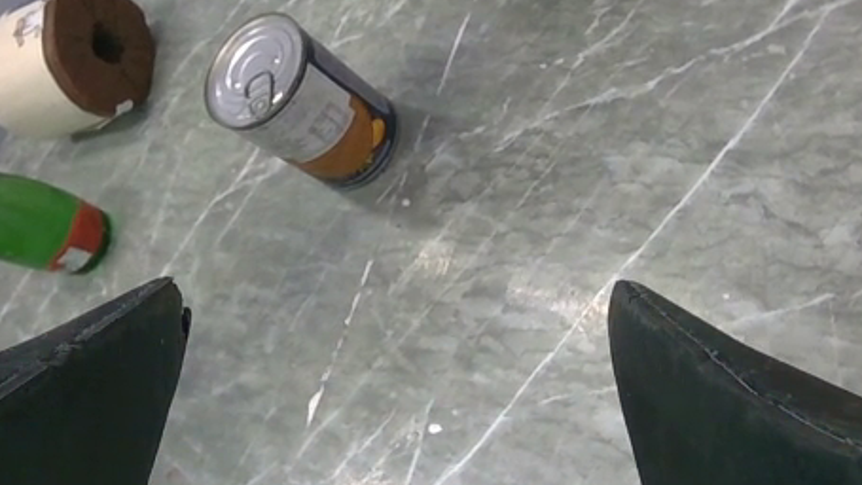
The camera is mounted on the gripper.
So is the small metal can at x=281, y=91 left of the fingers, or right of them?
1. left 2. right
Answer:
1. left
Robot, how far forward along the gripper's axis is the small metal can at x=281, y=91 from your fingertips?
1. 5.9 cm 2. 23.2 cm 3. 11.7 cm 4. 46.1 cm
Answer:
2. 23.2 cm
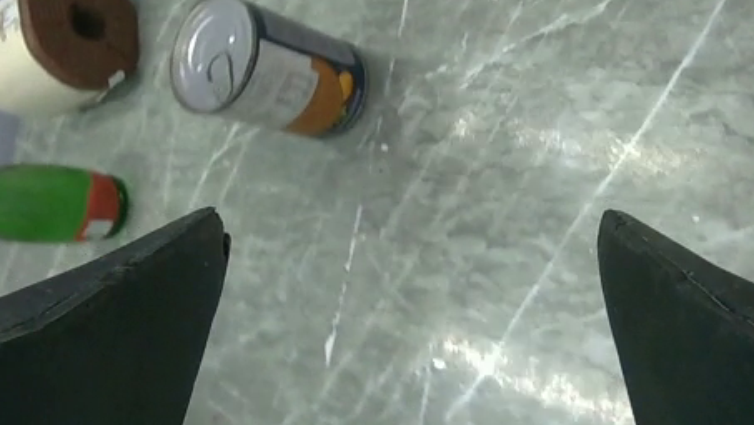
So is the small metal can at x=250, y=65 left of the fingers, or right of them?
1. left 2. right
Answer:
1. left
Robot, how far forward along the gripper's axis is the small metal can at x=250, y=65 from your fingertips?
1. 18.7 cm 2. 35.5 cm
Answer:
1. 18.7 cm
